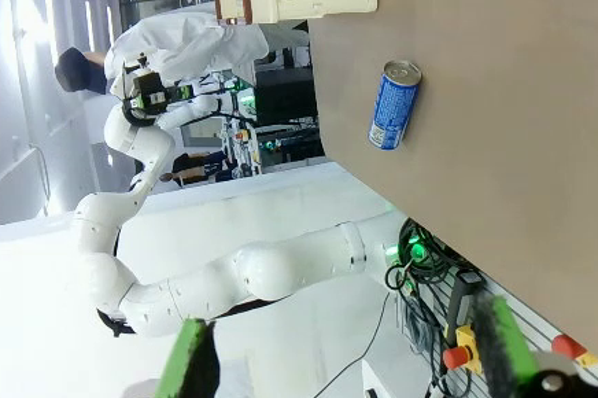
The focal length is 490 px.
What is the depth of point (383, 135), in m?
0.711
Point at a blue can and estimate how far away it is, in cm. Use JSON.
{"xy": [394, 106], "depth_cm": 66.1}
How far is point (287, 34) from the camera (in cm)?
202.6
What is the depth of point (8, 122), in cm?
290.1
